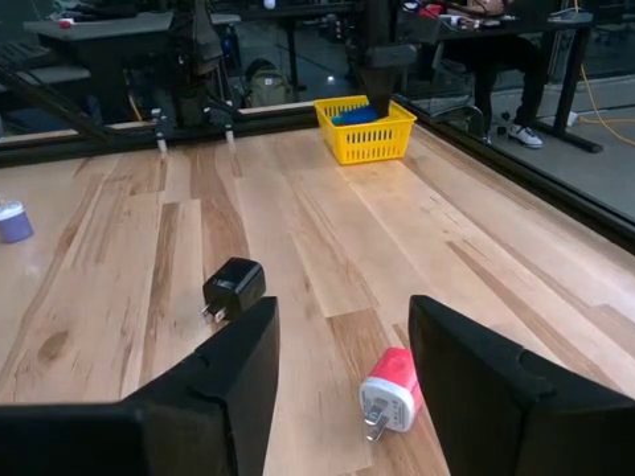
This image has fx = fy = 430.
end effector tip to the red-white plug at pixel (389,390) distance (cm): 13.0
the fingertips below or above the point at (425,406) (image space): above
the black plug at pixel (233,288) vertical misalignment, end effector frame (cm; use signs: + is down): 8.6
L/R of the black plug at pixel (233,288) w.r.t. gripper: left
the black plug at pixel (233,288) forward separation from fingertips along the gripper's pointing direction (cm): 18.0
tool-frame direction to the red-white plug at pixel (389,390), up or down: down
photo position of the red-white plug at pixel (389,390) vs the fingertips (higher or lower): lower
